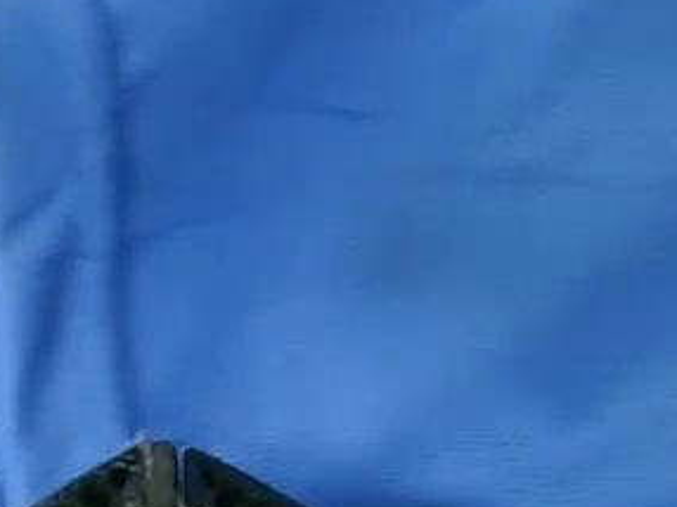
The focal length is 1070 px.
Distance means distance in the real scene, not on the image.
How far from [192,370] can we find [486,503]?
0.052m

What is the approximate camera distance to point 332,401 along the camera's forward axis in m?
0.169

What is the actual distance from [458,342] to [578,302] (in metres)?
0.019

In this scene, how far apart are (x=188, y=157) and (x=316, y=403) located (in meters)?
0.044

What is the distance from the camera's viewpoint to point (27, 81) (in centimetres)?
14.1

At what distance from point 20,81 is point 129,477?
0.182ft

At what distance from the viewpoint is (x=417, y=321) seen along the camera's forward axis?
0.167m

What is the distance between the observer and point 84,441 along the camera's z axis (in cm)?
16.2

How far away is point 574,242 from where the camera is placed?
166 mm

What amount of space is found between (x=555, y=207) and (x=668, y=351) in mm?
30

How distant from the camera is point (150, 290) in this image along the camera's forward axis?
160 mm

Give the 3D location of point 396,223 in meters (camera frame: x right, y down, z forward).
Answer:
(0.009, -0.004, 0.163)

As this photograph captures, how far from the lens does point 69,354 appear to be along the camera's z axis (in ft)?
0.516

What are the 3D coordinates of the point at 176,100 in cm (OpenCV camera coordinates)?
(-2.3, -2.1, 14.9)

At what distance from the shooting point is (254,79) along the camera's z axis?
15.1 cm

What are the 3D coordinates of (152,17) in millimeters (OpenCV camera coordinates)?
(-25, -31, 143)

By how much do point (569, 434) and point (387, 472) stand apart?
0.094ft

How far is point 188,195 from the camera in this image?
0.156 m
